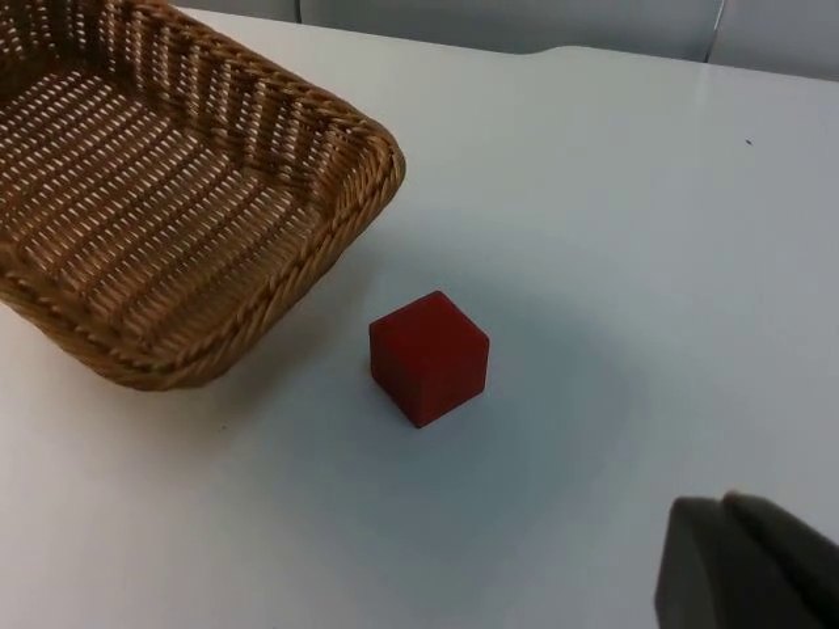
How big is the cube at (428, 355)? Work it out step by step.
True size ≈ 6.7 cm
Opposite edges: (401, 308), (458, 405)
Size in the image = √((458 - 401)² + (405 - 308)²) = 113 px
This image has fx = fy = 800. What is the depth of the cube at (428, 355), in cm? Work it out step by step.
Depth = focal length · true size / size in the image = 800 · 6.7 / 113 = 47.4 cm
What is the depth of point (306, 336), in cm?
51.5
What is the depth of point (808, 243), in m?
0.580
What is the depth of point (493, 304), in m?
0.536
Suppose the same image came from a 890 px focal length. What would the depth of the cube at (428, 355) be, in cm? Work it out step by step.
Depth = focal length · true size / size in the image = 890 · 6.7 / 113 = 52.8 cm
